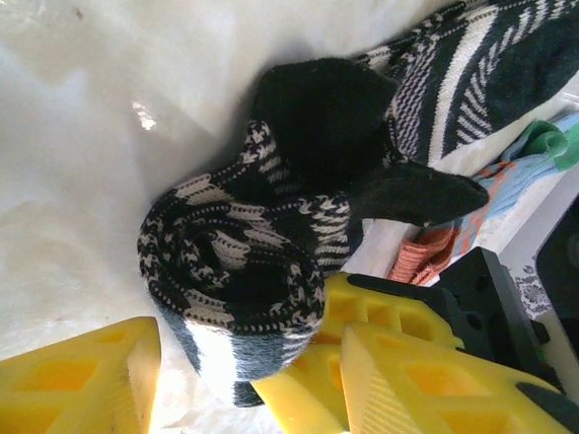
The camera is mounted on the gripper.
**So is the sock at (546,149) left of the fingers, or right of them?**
right

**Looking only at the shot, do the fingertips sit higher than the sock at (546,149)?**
no

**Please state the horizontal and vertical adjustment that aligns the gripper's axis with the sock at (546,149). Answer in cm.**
right by 23.1, down by 3.2

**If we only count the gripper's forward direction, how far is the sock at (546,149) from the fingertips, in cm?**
22.5

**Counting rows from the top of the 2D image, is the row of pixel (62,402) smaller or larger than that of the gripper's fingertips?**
larger

